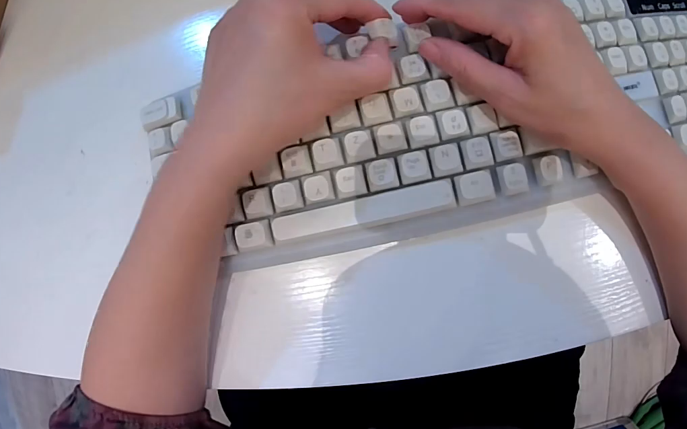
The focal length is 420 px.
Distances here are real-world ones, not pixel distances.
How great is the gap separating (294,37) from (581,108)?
0.464 feet

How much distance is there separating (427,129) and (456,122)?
0.057 ft

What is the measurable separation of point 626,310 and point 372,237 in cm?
18.2

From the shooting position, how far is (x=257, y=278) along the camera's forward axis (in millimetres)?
261

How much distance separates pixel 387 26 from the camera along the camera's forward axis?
0.733ft

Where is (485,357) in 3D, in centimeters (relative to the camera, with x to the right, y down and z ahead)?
(9.0, 8.8, 23.8)

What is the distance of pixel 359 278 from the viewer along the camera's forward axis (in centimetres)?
25.3

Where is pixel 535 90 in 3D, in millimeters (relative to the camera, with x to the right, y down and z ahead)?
(94, -58, 177)

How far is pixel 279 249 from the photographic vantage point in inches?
9.65

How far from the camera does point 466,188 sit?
0.22 metres

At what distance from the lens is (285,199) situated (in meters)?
0.24

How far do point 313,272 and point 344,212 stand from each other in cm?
4.8

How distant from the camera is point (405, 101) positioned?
229 mm

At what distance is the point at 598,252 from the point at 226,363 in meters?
0.26

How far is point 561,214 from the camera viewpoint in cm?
23.4

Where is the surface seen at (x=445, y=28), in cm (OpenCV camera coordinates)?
(6.6, -11.4, 23.3)

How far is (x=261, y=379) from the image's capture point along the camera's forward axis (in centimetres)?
25.8
